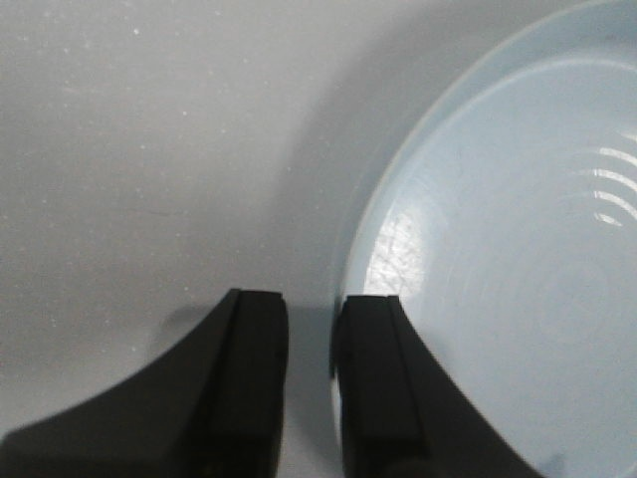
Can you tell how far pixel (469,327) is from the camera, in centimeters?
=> Depth: 15.0 centimeters.
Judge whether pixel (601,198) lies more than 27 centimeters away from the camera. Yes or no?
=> no
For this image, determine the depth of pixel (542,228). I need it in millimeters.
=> It's about 153 millimeters away.
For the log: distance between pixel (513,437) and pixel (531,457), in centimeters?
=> Approximately 1.2 centimeters.
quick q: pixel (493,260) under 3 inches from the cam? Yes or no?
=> no
